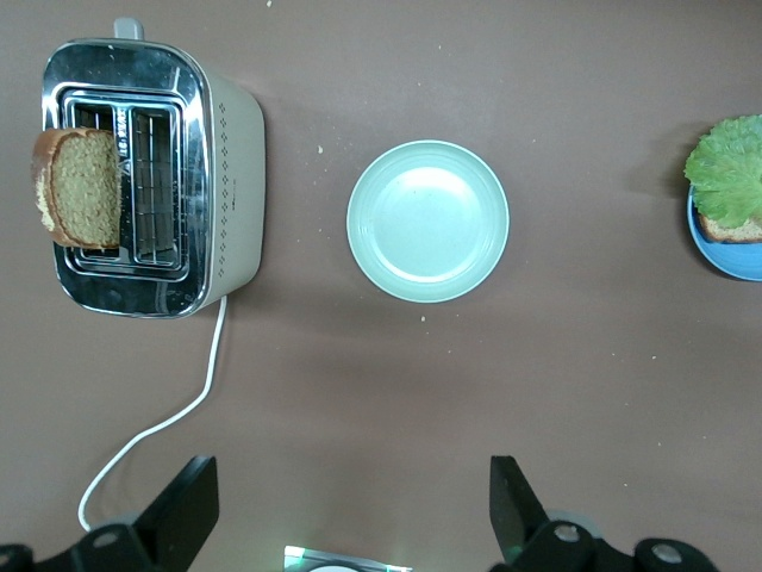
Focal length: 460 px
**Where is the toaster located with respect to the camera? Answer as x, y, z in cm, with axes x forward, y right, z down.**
(40.4, -17.5, -14.4)

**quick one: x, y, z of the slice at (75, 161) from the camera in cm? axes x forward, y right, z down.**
(39.3, -26.6, -11.1)

